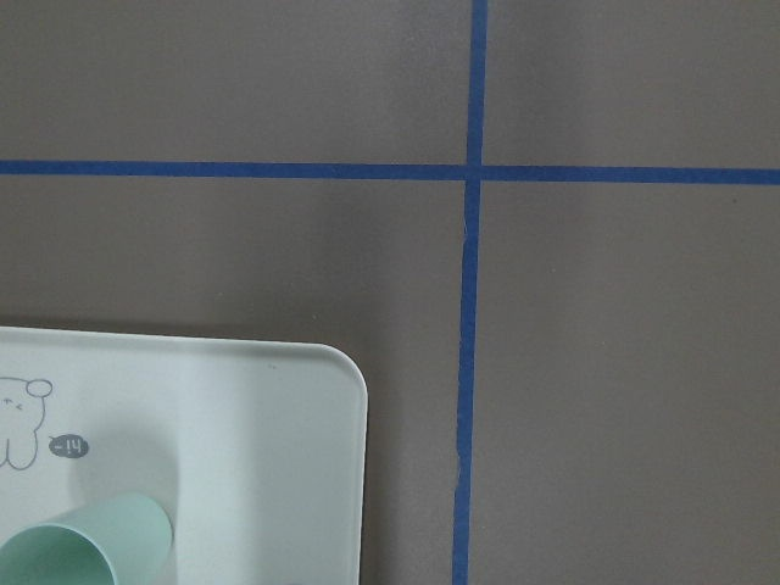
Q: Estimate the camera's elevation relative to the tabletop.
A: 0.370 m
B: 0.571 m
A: A
